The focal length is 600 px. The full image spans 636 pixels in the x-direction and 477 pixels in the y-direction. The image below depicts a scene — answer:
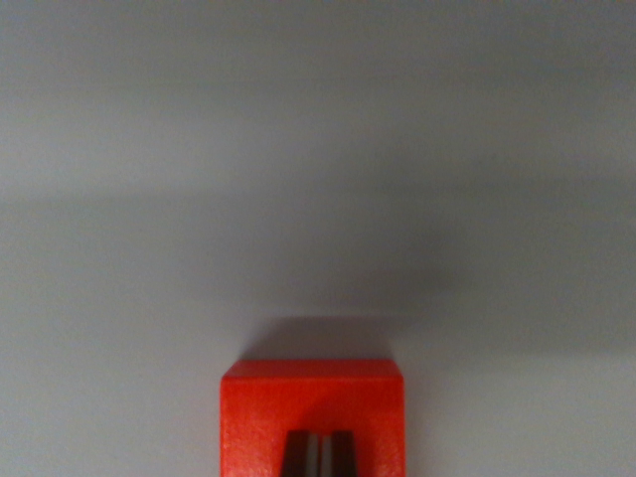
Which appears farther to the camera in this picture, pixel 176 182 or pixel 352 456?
pixel 176 182

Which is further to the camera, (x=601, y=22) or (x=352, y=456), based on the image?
(x=601, y=22)

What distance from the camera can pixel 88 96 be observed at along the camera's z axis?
0.164 m

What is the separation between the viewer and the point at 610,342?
16.4 centimetres

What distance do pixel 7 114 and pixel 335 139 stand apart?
0.088 meters

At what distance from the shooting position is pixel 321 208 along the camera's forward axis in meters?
0.164

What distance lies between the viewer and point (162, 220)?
0.540 ft

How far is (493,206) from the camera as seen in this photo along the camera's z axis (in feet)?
0.537

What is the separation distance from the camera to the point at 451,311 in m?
0.164

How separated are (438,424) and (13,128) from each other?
0.139 metres

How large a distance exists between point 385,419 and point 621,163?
3.63 inches

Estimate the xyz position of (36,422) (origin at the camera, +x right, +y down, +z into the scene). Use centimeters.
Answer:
(-7.7, 4.8, 16.5)

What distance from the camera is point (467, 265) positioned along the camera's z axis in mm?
164

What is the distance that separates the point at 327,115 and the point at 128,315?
0.250ft

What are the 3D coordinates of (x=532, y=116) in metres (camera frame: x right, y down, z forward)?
(0.056, -0.034, 0.163)

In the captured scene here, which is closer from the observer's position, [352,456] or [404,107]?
[352,456]

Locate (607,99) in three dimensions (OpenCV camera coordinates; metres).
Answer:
(0.076, -0.038, 0.162)

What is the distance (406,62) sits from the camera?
163 mm

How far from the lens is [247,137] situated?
0.164m

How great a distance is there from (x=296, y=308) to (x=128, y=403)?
0.052 meters

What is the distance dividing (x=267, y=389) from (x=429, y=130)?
0.261ft
